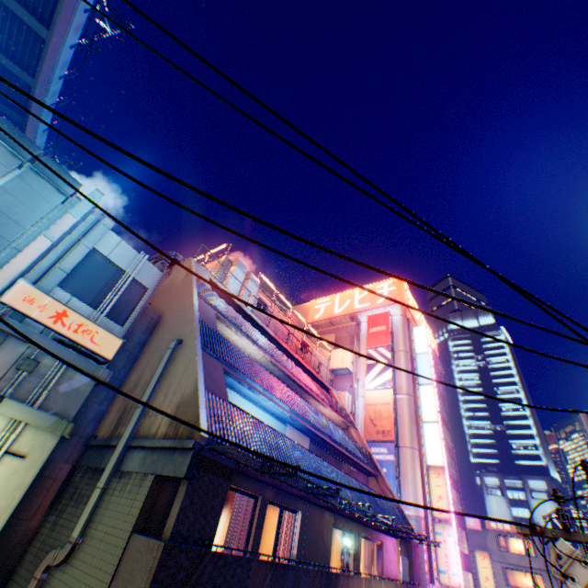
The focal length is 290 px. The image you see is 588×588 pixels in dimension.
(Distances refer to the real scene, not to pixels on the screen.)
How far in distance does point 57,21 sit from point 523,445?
8798 centimetres

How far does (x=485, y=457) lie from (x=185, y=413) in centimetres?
7714

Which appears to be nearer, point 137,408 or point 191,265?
point 137,408

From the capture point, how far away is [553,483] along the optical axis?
2168 inches

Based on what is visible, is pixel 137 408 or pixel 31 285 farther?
pixel 137 408

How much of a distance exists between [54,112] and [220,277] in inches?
652

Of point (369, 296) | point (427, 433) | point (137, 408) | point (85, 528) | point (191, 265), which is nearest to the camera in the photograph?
point (85, 528)

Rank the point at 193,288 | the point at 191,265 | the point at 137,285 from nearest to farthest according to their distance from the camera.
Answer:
the point at 137,285 < the point at 193,288 < the point at 191,265

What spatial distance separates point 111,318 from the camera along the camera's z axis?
29.3ft

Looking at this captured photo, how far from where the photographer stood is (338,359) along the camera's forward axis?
29828 millimetres

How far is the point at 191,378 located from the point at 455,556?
23320mm

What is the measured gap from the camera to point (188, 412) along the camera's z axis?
7.93 meters

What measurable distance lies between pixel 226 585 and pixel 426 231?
864 centimetres

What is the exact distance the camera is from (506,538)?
3541 centimetres

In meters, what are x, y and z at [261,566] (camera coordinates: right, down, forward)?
(-0.85, 7.06, 7.62)

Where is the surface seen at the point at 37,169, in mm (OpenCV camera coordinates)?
(-6786, -3290, 7770)

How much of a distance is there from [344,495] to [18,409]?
38.3 ft

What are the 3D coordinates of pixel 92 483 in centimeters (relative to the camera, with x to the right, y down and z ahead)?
(-569, 535, 829)

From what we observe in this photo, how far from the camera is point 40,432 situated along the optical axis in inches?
273

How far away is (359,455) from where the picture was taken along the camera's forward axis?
1866 cm

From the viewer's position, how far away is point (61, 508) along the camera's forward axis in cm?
837

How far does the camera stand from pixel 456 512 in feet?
12.6

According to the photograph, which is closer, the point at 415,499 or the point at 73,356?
the point at 73,356
